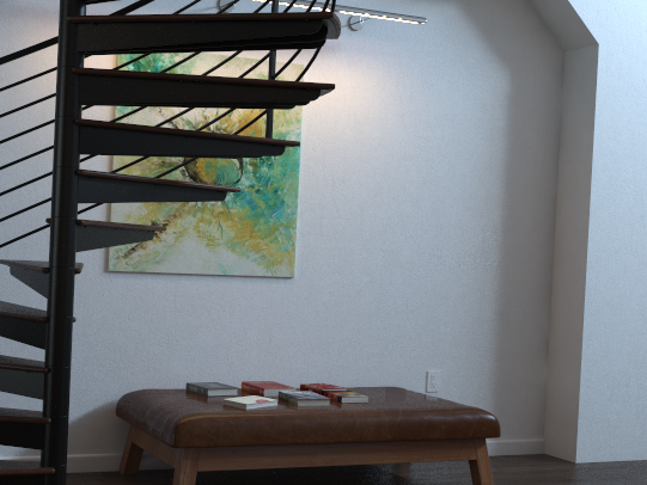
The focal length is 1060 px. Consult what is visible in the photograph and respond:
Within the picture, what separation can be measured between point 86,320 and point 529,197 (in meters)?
2.92

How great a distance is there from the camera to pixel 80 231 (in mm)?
3995

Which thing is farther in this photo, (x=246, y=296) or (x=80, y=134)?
(x=246, y=296)

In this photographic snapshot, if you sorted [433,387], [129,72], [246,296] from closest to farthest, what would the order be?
1. [129,72]
2. [246,296]
3. [433,387]

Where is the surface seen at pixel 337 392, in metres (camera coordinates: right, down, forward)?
(0.07, 0.79, 5.57)

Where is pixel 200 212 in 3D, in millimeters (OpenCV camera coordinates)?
(-669, -166, 5729)

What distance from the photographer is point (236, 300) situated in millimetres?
5850

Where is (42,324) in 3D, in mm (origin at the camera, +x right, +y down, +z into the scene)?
(-1062, 310, 3929)

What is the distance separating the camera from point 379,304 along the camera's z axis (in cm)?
628

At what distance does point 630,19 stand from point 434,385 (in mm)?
2535

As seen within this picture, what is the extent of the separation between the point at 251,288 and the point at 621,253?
2381 millimetres

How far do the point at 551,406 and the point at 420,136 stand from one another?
192 centimetres

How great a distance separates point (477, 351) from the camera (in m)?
6.61

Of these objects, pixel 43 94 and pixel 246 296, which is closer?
pixel 43 94

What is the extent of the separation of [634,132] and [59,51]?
4.07 meters

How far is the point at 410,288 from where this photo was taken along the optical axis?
20.9 ft

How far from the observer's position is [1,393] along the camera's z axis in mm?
5246

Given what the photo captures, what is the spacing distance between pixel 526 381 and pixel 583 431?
1.47 feet

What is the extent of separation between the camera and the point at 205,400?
522cm

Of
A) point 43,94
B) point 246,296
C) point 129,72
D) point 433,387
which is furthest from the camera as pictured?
point 433,387

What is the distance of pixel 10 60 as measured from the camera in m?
4.74

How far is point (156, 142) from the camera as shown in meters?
4.09
